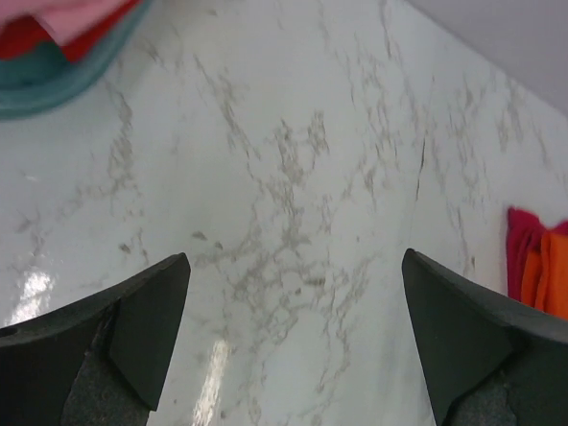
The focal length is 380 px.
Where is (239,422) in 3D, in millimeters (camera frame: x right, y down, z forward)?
(-40, 186, 331)

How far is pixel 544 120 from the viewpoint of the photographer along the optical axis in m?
0.606

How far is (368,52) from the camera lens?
1.526 ft

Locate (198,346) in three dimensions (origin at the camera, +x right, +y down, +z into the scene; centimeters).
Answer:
(-7.4, 11.6, 32.7)

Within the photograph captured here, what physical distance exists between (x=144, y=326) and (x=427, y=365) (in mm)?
89

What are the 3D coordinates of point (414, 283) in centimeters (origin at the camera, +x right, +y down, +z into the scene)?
(4.8, 2.6, 13.6)

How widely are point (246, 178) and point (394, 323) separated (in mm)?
230

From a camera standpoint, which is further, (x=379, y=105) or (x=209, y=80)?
(x=379, y=105)

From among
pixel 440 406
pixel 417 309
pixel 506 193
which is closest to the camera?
pixel 440 406

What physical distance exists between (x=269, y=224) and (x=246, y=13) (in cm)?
22.7

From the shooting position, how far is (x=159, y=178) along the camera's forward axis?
33.7 centimetres

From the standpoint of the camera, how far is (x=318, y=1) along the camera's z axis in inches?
17.47

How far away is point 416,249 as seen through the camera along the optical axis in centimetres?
44.6

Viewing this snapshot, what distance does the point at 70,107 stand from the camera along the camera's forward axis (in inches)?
12.46

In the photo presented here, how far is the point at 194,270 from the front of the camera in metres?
0.337

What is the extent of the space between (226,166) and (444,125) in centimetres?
31.4

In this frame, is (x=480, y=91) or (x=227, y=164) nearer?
(x=227, y=164)

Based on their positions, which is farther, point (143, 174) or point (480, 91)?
point (480, 91)

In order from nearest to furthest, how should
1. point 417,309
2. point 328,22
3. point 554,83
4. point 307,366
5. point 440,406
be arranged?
1. point 440,406
2. point 417,309
3. point 307,366
4. point 328,22
5. point 554,83

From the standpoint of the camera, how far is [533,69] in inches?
22.02

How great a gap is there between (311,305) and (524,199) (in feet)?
1.290

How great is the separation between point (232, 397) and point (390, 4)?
0.508 meters

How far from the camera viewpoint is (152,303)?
0.113 meters
